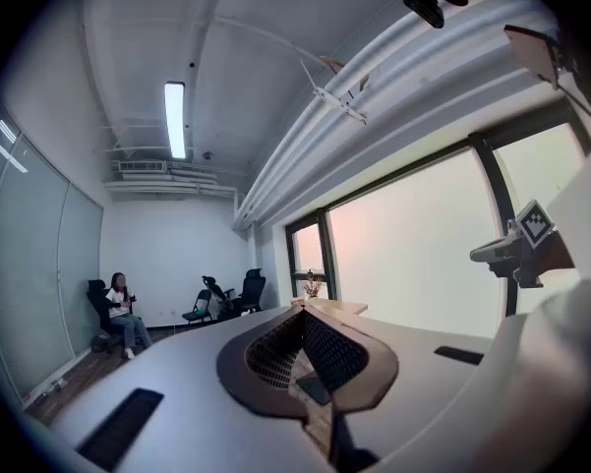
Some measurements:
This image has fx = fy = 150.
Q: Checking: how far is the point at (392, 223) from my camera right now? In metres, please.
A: About 1.20m.
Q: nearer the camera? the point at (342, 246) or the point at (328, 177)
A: The point at (328, 177).
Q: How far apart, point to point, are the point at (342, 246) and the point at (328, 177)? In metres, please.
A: About 0.82m.
